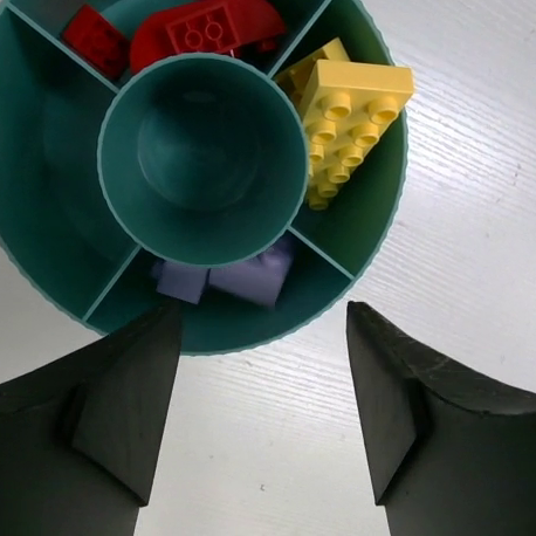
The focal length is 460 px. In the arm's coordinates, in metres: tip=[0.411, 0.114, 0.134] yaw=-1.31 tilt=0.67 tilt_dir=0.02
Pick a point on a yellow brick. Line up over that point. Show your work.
Yellow brick: at (351, 102)
Going straight down, the gripper lands at: (245, 275)
Error right in the image ≈ 0.032 m
Error up in the image ≈ 0.066 m
Image right, in the arm's axes = (cos(yaw), sin(yaw)) = (cos(-1.31), sin(-1.31)) = (0.258, -0.966)
Image up, in the arm's axes = (-sin(yaw), cos(yaw)) = (0.966, 0.258)
Move = error right · image right + error up · image up = 0.032 · (0.258, -0.966) + 0.066 · (0.966, 0.258) = (0.072, -0.014) m
Goal = tip + move = (0.411, 0.114) + (0.072, -0.014) = (0.483, 0.100) m
Length of the move = √(0.072² + (-0.014)²) = 0.073 m
Already lined up (within 0.02 m)? 0.073 ≥ 0.02, so no
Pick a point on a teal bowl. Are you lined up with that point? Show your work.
Teal bowl: at (39, 109)
Going straight down, the gripper lands at: (245, 275)
Error right in the image ≈ -0.083 m
Error up in the image ≈ 0.069 m
Image right, in the arm's axes = (cos(yaw), sin(yaw)) = (cos(-1.31), sin(-1.31)) = (0.258, -0.966)
Image up, in the arm's axes = (-sin(yaw), cos(yaw)) = (0.966, 0.258)
Move = error right · image right + error up · image up = -0.083 · (0.258, -0.966) + 0.069 · (0.966, 0.258) = (0.045, 0.098) m
Goal = tip + move = (0.411, 0.114) + (0.045, 0.098) = (0.456, 0.212) m
Length of the move = √(0.045² + 0.098²) = 0.108 m
Lined up (within 0.02 m)? 0.108 ≥ 0.02, so no
